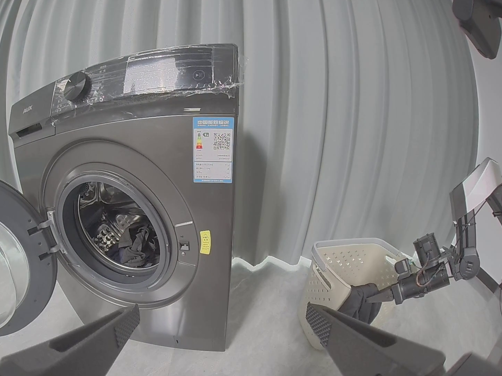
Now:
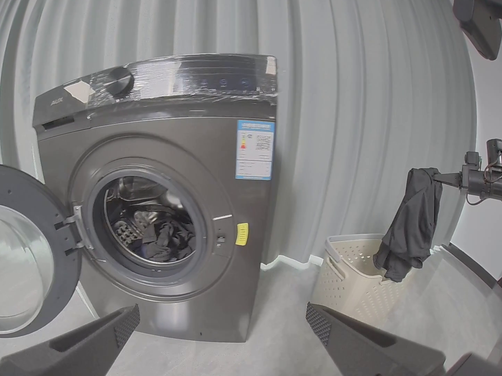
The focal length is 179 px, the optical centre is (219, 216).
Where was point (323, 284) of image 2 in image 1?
[309, 292]
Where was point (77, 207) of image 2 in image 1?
[50, 212]
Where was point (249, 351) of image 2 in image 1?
[228, 361]
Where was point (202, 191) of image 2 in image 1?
[162, 196]
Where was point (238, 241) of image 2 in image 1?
[202, 250]
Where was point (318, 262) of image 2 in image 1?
[309, 266]
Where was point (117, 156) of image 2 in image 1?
[80, 162]
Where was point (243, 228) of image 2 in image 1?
[205, 236]
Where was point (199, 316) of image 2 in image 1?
[175, 323]
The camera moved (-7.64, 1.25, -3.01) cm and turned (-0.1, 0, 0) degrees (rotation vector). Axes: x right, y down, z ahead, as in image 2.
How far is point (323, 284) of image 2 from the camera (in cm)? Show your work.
In image 1: (309, 292)
Lens distortion: too large to triangulate
Depth by eye ≈ 61.9 cm
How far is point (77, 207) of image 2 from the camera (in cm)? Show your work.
In image 1: (50, 212)
Lens distortion: too large to triangulate
Depth by eye ≈ 40.2 cm
